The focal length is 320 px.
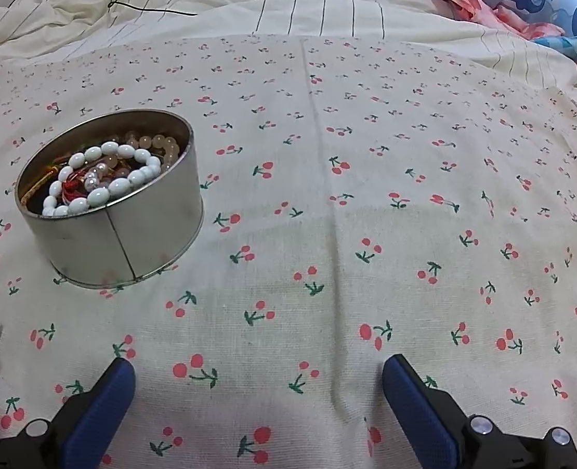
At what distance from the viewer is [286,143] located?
0.686 feet

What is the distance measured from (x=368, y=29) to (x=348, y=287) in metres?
0.543

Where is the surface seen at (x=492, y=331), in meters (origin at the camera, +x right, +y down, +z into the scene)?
(0.102, 0.044, 0.129)

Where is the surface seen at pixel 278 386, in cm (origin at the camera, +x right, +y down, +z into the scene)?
(-0.3, 5.7, 11.0)

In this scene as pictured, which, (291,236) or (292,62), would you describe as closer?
(291,236)

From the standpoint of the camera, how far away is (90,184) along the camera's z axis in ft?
0.417

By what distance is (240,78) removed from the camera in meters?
0.300

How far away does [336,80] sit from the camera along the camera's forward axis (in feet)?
0.983

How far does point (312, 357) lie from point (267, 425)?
32mm

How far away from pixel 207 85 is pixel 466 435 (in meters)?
0.328

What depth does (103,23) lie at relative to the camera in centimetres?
53.8

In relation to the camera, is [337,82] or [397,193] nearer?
[397,193]

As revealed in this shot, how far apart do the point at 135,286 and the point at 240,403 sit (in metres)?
0.074

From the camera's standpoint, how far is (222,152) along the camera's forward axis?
20.8 centimetres

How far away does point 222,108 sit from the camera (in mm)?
251

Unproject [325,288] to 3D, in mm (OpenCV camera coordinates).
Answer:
(16, 23, 135)

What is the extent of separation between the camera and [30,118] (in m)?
0.234

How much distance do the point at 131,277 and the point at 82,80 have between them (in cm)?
31.2

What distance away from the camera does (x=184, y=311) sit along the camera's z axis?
5.05 inches

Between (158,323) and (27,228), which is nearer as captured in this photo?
(158,323)

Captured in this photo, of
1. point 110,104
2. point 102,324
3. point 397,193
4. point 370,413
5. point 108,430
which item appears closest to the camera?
point 108,430

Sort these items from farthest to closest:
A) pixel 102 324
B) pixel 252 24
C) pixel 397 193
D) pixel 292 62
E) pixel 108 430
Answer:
1. pixel 252 24
2. pixel 292 62
3. pixel 397 193
4. pixel 102 324
5. pixel 108 430

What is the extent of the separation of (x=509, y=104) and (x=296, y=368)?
40.0 cm
